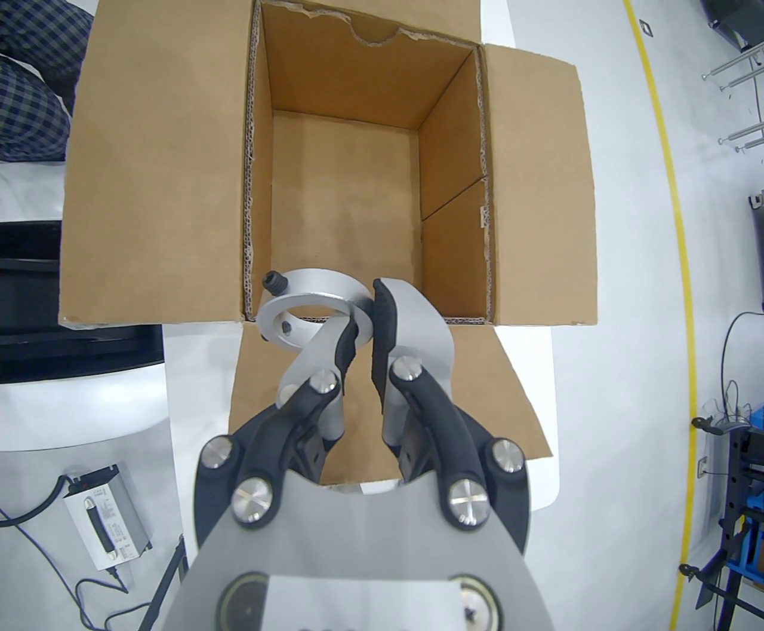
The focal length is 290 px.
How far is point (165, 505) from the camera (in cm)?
84.9
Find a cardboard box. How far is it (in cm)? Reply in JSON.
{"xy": [240, 138], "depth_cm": 22.7}
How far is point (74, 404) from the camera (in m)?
0.519
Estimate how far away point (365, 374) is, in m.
0.218
